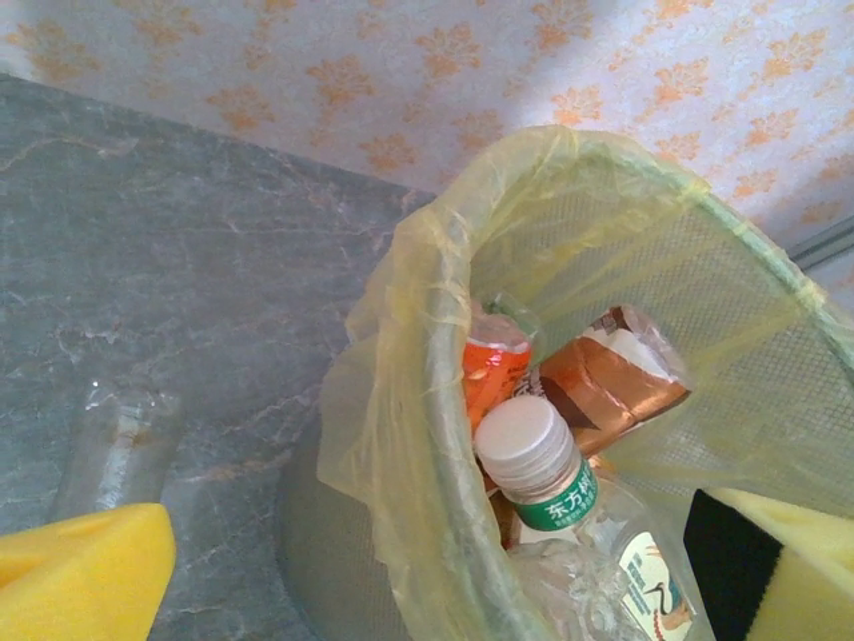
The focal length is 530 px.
**Taking x to grow rightward, would the offset dx = x_centre - x_object for the bin at <562, 219> be negative or positive?
a. positive
b. negative**
b

**If this photo were cropped to just its right half, would most of the bin at <562, 219> survive the crop?
a. yes
b. no**
a

**Which side of the white-capped bottle at <526, 448> is its far side from the gripper, right or left, as the camera sees it?
a. right
b. left**
a

